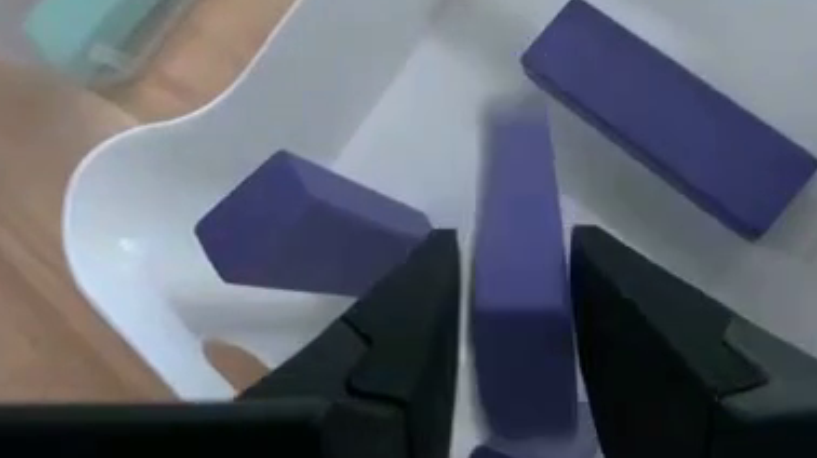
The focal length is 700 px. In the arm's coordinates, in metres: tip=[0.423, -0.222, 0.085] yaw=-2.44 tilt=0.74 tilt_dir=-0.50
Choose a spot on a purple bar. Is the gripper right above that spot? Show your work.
Purple bar: at (519, 275)
Where the gripper would land: (522, 255)
Gap right in the image ~ 0.001 m
Gap up in the image ~ -0.003 m
Image right, in the arm's axes = (cos(yaw), sin(yaw)) = (cos(-2.44), sin(-2.44)) = (-0.764, -0.645)
Image up, in the arm's axes = (-sin(yaw), cos(yaw)) = (0.645, -0.764)
Move = gap right * image right + gap up * image up = 0.001 * (-0.764, -0.645) + (-0.003) * (0.645, -0.764) = (-0.003, 0.002) m
Goal = tip + move = (0.423, -0.222) + (-0.003, 0.002) = (0.420, -0.220) m
Distance to move = sqrt((-0.003)**2 + 0.002**2) = 0.004 m
Lined up (within 0.02 m)? 0.004 < 0.02, so yes
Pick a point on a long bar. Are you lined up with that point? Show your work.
Long bar: at (671, 145)
Where the gripper would land: (522, 255)
Gap right in the image ~ 0.023 m
Gap up in the image ~ 0.037 m
Image right, in the arm's axes = (cos(yaw), sin(yaw)) = (cos(-2.44), sin(-2.44)) = (-0.764, -0.645)
Image up, in the arm's axes = (-sin(yaw), cos(yaw)) = (0.645, -0.764)
Move = gap right * image right + gap up * image up = 0.023 * (-0.764, -0.645) + 0.037 * (0.645, -0.764) = (0.006, -0.043) m
Goal = tip + move = (0.423, -0.222) + (0.006, -0.043) = (0.429, -0.265) m
Distance to move = sqrt(0.006**2 + (-0.043)**2) = 0.043 m
Lined up (within 0.02 m)? 0.043 >= 0.02, so no
